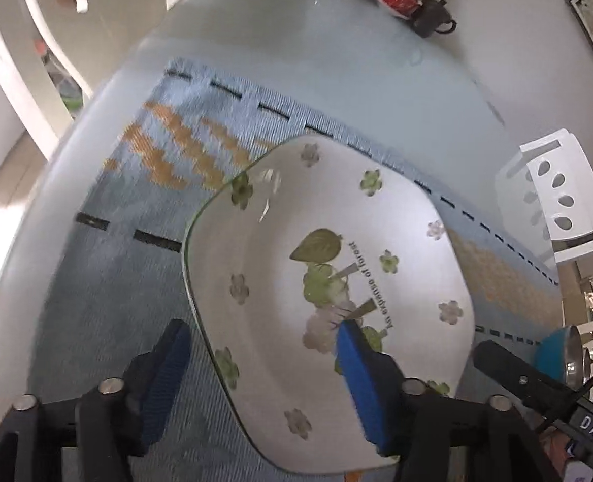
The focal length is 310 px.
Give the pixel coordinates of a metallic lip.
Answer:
(563, 356)

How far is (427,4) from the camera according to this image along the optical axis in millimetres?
503

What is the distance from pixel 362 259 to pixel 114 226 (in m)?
0.149

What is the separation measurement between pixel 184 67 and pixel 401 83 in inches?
11.66

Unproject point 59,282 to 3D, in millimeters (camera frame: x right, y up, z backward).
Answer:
(-111, -20, -115)

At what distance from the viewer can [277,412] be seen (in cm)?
12.6

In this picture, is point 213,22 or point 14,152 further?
point 14,152

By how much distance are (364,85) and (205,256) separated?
0.282 meters

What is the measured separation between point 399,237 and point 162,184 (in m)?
0.160

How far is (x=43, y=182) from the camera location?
4.95 inches

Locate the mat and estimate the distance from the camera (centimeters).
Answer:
(103, 292), 12.5 centimeters

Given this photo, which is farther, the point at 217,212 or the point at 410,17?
the point at 410,17

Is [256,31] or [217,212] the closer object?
[217,212]

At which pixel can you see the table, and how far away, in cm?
[317, 54], 29.4 cm

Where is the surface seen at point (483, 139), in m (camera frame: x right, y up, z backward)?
(0.336, 0.177, -0.461)

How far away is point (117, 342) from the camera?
4.74 inches

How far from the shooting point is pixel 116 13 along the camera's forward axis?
0.228m

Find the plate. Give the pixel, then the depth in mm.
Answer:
(317,231), 188 mm

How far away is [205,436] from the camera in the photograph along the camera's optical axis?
0.404ft

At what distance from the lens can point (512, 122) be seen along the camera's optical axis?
0.806 metres

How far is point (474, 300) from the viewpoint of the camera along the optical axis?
265 millimetres

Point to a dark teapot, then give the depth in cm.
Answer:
(431, 15), 52.0 cm
